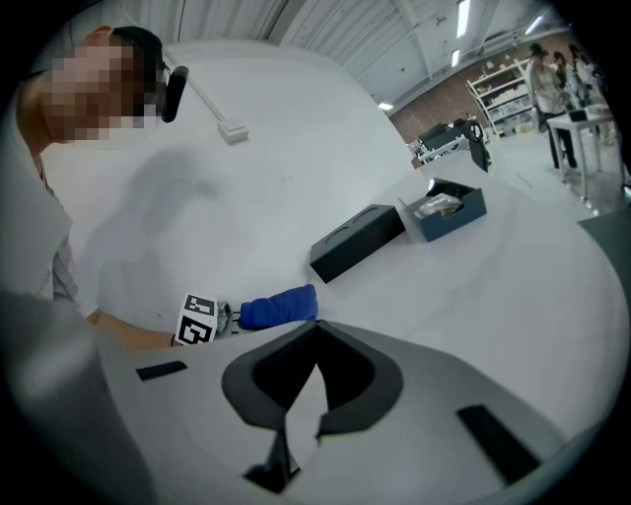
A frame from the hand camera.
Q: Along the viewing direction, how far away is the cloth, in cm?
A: 27.4cm
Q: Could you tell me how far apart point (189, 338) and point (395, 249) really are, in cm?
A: 41.5cm
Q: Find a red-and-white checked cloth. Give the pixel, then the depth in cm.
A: No red-and-white checked cloth in view, so I can't say.
